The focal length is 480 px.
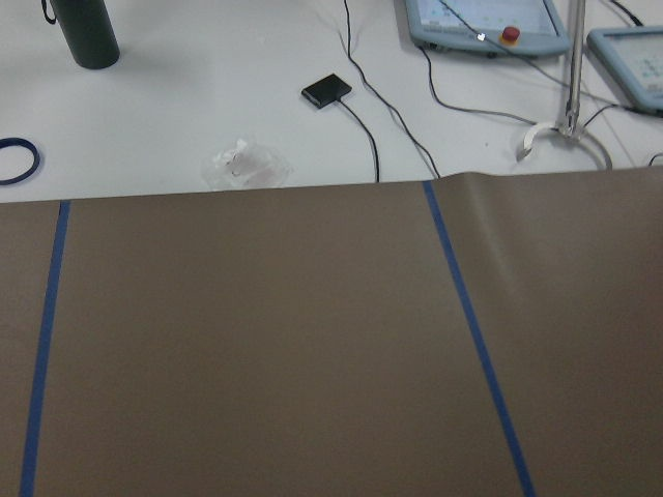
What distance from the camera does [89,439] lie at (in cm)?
37.7

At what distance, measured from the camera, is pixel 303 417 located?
392 millimetres

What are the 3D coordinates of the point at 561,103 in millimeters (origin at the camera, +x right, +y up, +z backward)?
(332, 213, -692)

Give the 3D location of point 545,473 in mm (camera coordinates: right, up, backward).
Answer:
(172, -180, -385)

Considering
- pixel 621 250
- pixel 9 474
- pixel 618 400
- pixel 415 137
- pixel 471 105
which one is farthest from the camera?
pixel 471 105

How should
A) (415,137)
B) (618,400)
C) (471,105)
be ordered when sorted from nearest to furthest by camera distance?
(618,400) < (415,137) < (471,105)

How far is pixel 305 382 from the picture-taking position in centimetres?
40.4

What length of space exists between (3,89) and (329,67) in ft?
1.420

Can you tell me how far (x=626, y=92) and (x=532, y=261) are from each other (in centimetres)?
42.7

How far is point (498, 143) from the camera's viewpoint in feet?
2.041

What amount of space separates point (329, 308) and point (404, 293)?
0.070 metres

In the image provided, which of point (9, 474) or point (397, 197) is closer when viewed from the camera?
point (9, 474)

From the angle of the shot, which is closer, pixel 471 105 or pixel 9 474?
pixel 9 474

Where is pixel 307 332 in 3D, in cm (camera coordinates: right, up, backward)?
(-2.1, -7.2, -42.2)

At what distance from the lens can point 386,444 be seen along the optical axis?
0.388 metres

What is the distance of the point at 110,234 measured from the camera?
0.450 metres

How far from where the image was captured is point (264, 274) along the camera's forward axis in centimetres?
44.2

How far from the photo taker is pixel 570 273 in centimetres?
46.1

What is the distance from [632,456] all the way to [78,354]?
46.9cm

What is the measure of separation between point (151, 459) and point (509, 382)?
29.9 cm

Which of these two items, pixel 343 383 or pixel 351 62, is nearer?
pixel 343 383

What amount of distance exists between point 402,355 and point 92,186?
0.379m

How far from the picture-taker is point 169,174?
0.549 m
